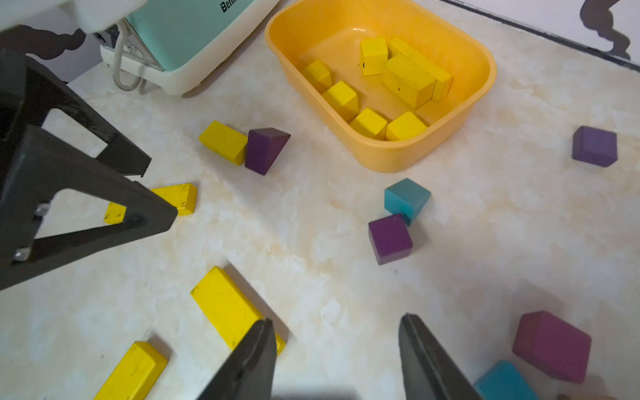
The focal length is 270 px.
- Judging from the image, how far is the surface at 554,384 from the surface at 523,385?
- 0.032 metres
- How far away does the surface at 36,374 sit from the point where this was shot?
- 0.262 metres
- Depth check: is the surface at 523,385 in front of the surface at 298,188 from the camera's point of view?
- yes
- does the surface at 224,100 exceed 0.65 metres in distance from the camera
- no
